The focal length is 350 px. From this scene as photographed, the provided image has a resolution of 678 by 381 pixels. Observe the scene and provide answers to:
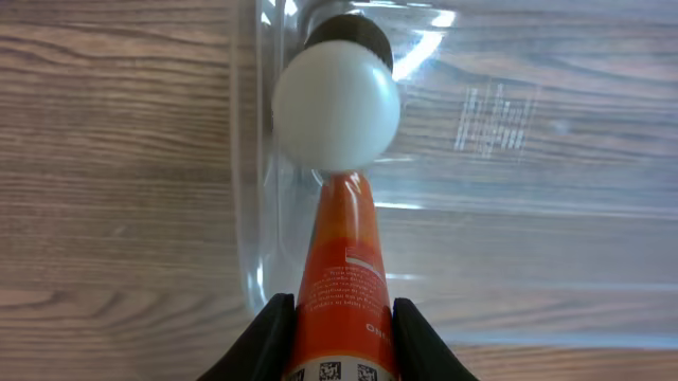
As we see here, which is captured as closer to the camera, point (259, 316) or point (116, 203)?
point (259, 316)

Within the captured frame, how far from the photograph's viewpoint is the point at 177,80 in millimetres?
182

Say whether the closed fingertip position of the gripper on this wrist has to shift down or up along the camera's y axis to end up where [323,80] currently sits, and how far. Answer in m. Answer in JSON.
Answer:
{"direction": "up", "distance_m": 0.057}

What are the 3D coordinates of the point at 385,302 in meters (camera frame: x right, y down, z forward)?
(0.012, 0.030, 0.094)

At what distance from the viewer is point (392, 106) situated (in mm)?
75

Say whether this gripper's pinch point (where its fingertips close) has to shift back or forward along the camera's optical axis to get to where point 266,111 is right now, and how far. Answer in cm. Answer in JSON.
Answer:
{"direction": "forward", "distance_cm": 9.4}

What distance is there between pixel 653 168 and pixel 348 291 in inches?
9.10

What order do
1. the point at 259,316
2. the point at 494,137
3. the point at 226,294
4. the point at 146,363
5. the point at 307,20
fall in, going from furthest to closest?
1. the point at 146,363
2. the point at 226,294
3. the point at 494,137
4. the point at 307,20
5. the point at 259,316

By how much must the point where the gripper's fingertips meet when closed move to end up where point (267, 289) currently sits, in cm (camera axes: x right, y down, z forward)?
(-4.9, 3.3, 13.8)

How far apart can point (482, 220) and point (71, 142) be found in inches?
9.76

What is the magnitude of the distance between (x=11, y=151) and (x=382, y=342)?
0.233 metres

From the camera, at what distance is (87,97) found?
18.3 centimetres

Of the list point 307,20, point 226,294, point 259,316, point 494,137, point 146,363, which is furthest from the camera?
point 146,363

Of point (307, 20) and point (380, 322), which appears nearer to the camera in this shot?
point (380, 322)

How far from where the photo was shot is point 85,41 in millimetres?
173

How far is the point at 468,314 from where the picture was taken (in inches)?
9.78

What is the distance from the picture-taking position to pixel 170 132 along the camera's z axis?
0.628 ft

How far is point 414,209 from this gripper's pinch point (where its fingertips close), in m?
0.131

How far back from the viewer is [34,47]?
0.173 metres

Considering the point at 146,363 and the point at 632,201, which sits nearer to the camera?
the point at 632,201

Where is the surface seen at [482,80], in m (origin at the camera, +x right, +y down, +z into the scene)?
(0.078, -0.061, 0.188)

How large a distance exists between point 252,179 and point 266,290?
0.080 meters

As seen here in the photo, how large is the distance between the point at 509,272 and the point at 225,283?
0.635ft

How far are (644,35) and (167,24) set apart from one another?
0.249 meters

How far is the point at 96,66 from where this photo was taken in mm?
177

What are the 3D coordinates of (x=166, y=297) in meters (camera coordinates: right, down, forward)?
(-0.118, 0.072, 0.233)

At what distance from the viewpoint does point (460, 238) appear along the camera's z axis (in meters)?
0.224
